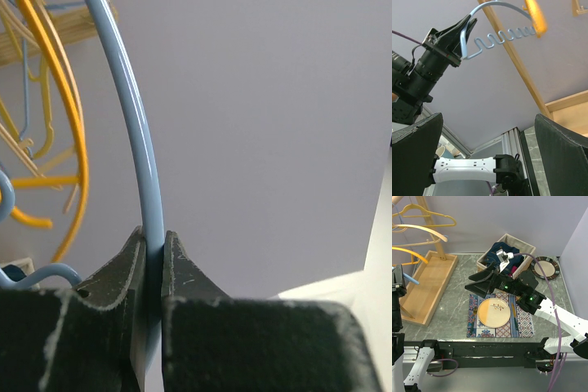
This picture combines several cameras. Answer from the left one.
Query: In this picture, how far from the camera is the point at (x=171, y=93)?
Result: 69.6cm
